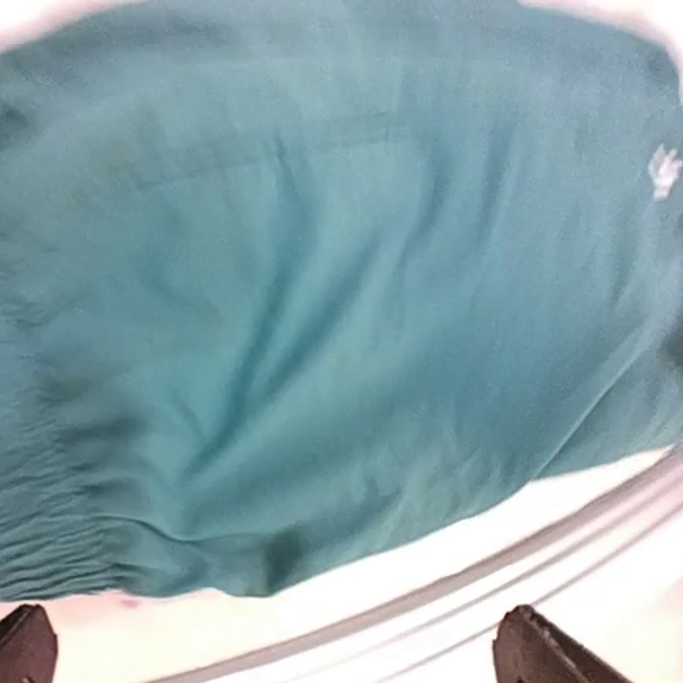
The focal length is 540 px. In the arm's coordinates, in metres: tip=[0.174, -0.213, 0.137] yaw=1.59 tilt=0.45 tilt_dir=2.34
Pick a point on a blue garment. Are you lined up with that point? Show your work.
Blue garment: pixel (242, 291)
Where the gripper would land: (178, 474)
Gap right in the image: about 0.027 m
Gap up in the image: about 0.066 m
Image right, in the arm's axes = (cos(yaw), sin(yaw)) = (cos(1.59), sin(1.59)) = (-0.019, 1.000)
Image up, in the arm's axes = (-sin(yaw), cos(yaw)) = (-1.000, -0.019)
Move = gap right * image right + gap up * image up = 0.027 * (-0.019, 1.000) + 0.066 * (-1.000, -0.019) = (-0.067, 0.026) m
New position = tip + move = (0.174, -0.213) + (-0.067, 0.026) = (0.107, -0.187) m
Length of the move = sqrt((-0.067)^2 + 0.026^2) = 0.072 m
Lined up (within 0.02 m)? 0.072 >= 0.02, so no
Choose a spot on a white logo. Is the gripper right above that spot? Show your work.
White logo: pixel (664, 168)
Where the gripper would land: (178, 474)
Gap right in the image: about 0.351 m
Gap up in the image: about 0.170 m
Image right, in the arm's axes = (cos(yaw), sin(yaw)) = (cos(1.59), sin(1.59)) = (-0.019, 1.000)
Image up, in the arm's axes = (-sin(yaw), cos(yaw)) = (-1.000, -0.019)
Move = gap right * image right + gap up * image up = 0.351 * (-0.019, 1.000) + 0.170 * (-1.000, -0.019) = (-0.177, 0.348) m
New position = tip + move = (0.174, -0.213) + (-0.177, 0.348) = (-0.003, 0.135) m
Length of the move = sqrt((-0.177)^2 + 0.348^2) = 0.390 m
Lined up (within 0.02 m)? 0.390 >= 0.02, so no
